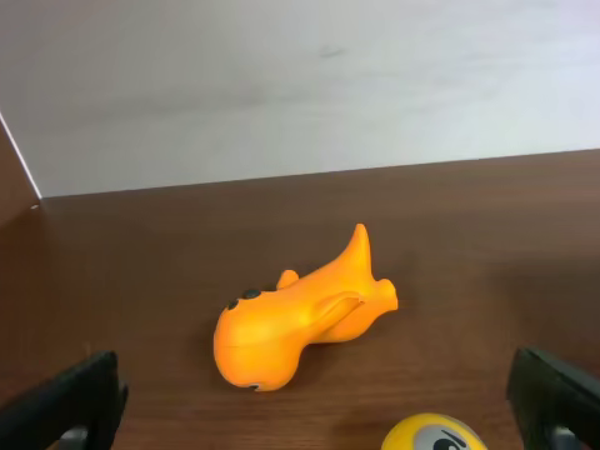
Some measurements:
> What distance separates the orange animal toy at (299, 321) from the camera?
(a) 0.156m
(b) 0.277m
(b) 0.277m
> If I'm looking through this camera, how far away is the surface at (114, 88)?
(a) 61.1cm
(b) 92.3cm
(a) 61.1cm
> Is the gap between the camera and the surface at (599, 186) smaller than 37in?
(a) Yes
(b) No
(a) Yes
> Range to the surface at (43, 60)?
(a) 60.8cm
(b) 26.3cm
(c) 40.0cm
(a) 60.8cm
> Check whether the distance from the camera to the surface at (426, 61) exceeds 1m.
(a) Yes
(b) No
(b) No
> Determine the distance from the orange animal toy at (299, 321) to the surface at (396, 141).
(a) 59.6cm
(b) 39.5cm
(b) 39.5cm
